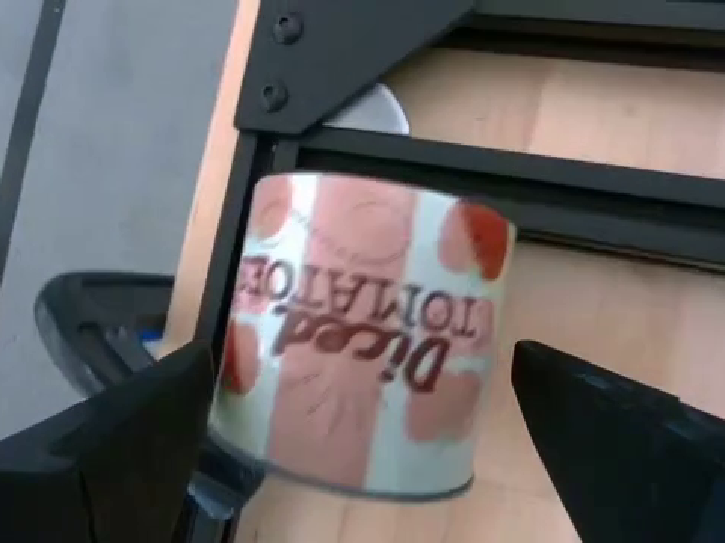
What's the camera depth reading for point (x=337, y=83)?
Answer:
The range from the camera to point (x=337, y=83) is 14.1 cm.
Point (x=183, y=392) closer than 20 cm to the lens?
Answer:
yes
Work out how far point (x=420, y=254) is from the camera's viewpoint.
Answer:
In camera coordinates, point (x=420, y=254) has a depth of 9.0 cm.
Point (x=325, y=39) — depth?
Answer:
The distance between the lens and point (x=325, y=39) is 14.4 cm.
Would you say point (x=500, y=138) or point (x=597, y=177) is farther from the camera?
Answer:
Depth comparison of point (x=500, y=138) and point (x=597, y=177): the farther is point (x=500, y=138).
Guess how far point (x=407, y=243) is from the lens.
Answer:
Point (x=407, y=243) lies at roughly 9.0 cm from the camera.
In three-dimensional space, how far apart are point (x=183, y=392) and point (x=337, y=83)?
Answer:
Straight-line distance, point (x=183, y=392) to point (x=337, y=83): 9.7 cm.
